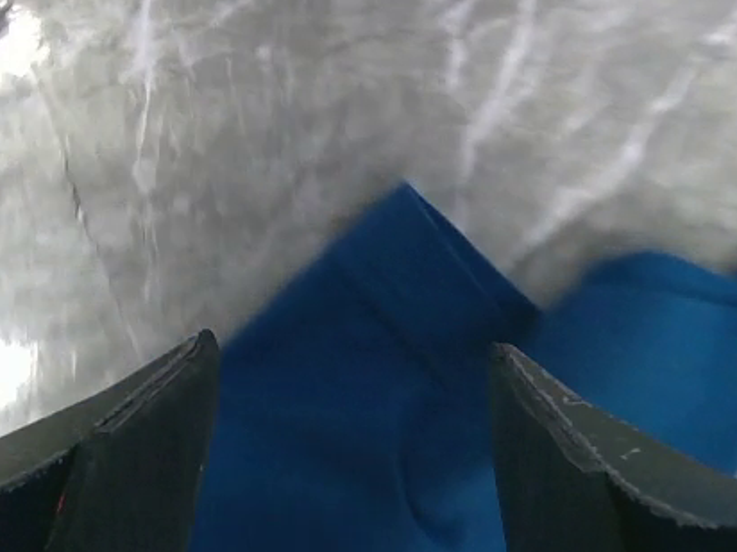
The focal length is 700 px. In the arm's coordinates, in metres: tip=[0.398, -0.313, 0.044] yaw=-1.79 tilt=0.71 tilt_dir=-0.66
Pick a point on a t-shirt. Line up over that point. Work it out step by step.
T-shirt: pixel (401, 286)
Going straight down, the gripper lands at: (318, 319)
Error right in the image ≈ 0.021 m
Error up in the image ≈ 0.007 m
Image right, in the arm's axes = (cos(yaw), sin(yaw)) = (cos(-1.79), sin(-1.79)) = (-0.217, -0.976)
Image up, in the arm's axes = (-sin(yaw), cos(yaw)) = (0.976, -0.217)
Move = error right · image right + error up · image up = 0.021 · (-0.217, -0.976) + 0.007 · (0.976, -0.217) = (0.002, -0.022) m
Goal = tip + move = (0.398, -0.313) + (0.002, -0.022) = (0.400, -0.335) m
Length of the move = √(0.002² + (-0.022)²) = 0.022 m
Lined up to begin with (within 0.02 m)? 0.022 ≥ 0.02, so no
